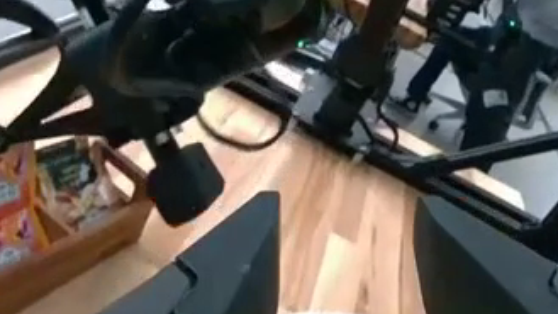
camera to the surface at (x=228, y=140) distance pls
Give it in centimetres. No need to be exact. The depth is 70 centimetres.
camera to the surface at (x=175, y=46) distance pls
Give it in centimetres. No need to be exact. The depth is 30 centimetres.
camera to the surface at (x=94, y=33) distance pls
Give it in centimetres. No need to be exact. The depth is 31 centimetres.
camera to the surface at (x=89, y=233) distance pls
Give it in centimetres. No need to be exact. The depth is 42 centimetres.
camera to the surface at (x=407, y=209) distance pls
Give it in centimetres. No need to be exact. The depth is 75 centimetres.
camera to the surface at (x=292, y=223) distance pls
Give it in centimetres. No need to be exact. The depth is 61 centimetres.
